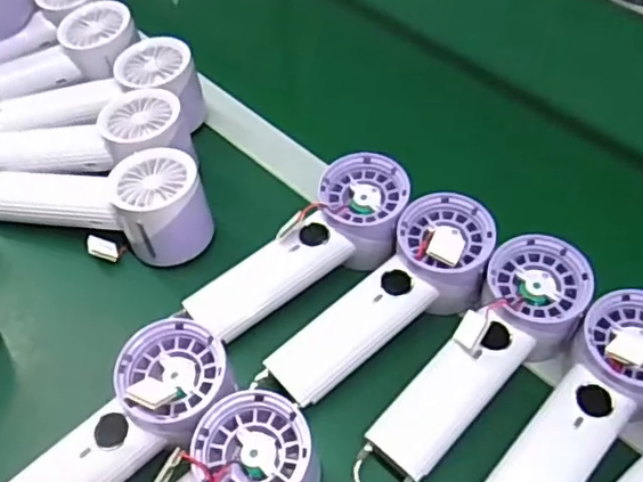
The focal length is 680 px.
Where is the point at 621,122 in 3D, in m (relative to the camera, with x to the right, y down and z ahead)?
(0.375, -0.148, 0.857)

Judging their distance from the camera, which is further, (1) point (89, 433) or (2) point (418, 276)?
(2) point (418, 276)

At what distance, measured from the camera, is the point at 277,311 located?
0.470 metres

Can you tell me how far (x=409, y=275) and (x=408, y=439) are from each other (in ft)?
0.348

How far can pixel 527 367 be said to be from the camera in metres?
0.454

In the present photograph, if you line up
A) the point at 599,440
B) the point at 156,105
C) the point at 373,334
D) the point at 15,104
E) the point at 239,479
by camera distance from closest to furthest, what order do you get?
the point at 239,479, the point at 599,440, the point at 373,334, the point at 156,105, the point at 15,104

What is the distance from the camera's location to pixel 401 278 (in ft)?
1.475

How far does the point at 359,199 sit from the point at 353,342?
4.12 inches

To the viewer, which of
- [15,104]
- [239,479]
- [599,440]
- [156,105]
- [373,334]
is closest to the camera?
[239,479]

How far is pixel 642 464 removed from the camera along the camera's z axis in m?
0.388

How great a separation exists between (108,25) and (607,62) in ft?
1.939

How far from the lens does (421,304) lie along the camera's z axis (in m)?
0.449

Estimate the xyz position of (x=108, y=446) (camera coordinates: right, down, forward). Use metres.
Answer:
(-0.119, 0.115, 0.375)

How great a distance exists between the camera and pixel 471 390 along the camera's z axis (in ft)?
1.361

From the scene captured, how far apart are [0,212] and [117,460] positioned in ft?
0.781

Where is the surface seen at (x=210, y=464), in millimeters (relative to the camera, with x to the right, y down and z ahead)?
(-59, 119, 359)

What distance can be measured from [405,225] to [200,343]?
160 millimetres

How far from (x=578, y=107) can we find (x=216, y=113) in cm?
50.9

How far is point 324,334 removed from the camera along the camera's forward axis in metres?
0.442

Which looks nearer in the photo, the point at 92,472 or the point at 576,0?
the point at 92,472

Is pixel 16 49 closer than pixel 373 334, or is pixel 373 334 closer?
pixel 373 334

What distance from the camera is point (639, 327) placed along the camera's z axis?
1.383 ft

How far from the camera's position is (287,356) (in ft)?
1.427
